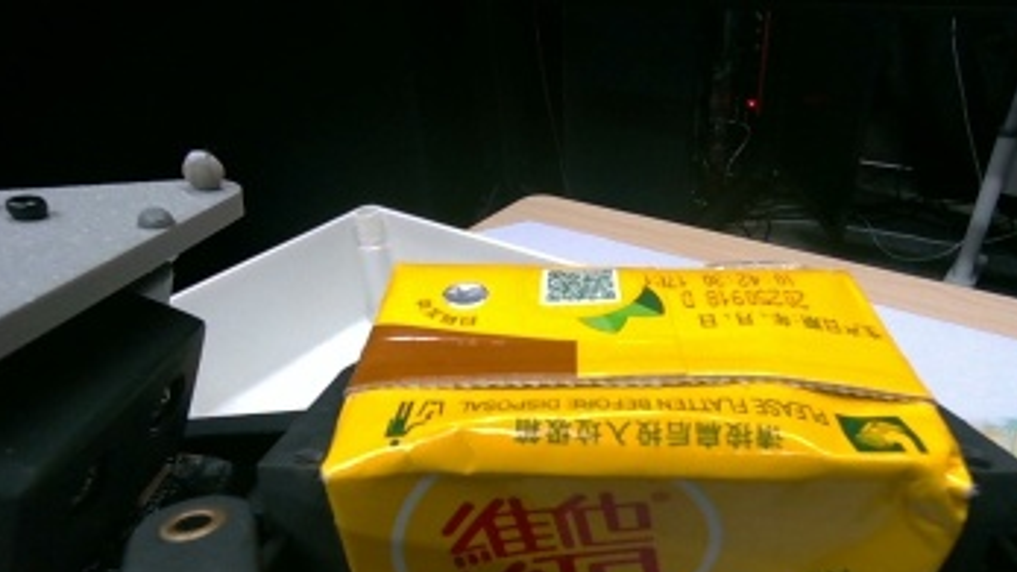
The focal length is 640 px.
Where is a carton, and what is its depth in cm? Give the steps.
Position in the image: (640, 485)
Edges: (323, 484), (971, 484)
Span in pixels = 971 - 323 = 648 px
True span ≈ 5.6 cm
Depth = focal length · true span / span in pixels = 640 · 5.6 / 648 = 5.5 cm
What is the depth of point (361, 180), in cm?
145.9
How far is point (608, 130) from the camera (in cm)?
157.6
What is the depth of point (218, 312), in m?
0.38
